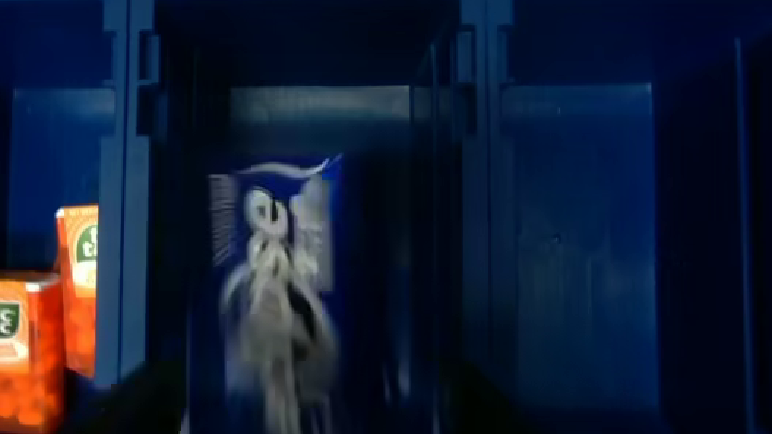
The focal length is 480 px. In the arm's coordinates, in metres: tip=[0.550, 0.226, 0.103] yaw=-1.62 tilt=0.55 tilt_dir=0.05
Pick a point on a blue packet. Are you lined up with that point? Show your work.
Blue packet: at (275, 307)
Where the gripper would land: (331, 310)
Offset right in the image ≈ -0.018 m
Offset up in the image ≈ 0.001 m
Image right, in the arm's axes = (cos(yaw), sin(yaw)) = (cos(-1.62), sin(-1.62)) = (-0.049, -0.999)
Image up, in the arm's axes = (-sin(yaw), cos(yaw)) = (0.999, -0.049)
Move = offset right × image right + offset up × image up = -0.018 × (-0.049, -0.999) + 0.001 × (0.999, -0.049) = (0.002, 0.018) m
Goal = tip + move = (0.550, 0.226) + (0.002, 0.018) = (0.552, 0.244) m
Length of the move = √(0.002² + 0.018²) = 0.018 m
Lined up (within 0.02 m)? 0.018 < 0.02, so yes
